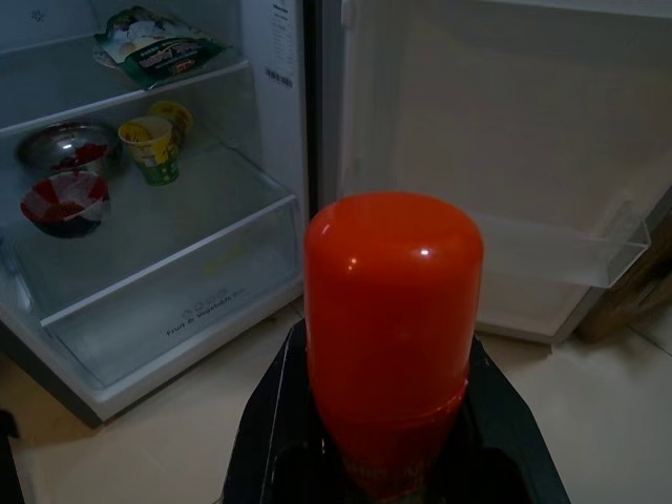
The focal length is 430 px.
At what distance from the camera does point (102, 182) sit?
2.434ft

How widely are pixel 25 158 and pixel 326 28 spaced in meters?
0.612

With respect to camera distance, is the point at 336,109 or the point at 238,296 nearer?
the point at 336,109

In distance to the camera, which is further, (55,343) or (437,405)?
(55,343)

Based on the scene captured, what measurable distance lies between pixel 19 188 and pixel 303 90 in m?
0.552

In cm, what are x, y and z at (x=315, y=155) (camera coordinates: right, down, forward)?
(-3.8, -16.1, 74.9)

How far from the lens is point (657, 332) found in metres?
0.956

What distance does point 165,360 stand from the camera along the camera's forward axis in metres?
0.825

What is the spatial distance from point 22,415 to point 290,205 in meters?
0.672

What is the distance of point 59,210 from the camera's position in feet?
2.382

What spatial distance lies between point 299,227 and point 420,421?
814 mm

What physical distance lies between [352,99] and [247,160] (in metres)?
0.379

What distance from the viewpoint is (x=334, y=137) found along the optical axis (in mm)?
673

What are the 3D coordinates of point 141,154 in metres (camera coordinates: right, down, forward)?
(-0.362, -0.170, 0.780)

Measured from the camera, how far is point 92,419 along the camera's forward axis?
78.0 cm

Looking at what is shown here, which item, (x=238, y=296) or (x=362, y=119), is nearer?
(x=362, y=119)

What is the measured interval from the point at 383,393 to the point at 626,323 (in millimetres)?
1061

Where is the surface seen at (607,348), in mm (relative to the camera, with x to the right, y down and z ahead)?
(592, 222, 925)

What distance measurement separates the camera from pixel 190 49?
0.691 meters

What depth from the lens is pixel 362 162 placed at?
2.245ft

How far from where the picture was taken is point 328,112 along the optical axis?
0.651 meters

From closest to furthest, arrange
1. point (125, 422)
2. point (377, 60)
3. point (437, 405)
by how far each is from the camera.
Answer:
point (437, 405) → point (377, 60) → point (125, 422)

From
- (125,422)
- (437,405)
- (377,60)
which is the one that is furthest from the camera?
(125,422)
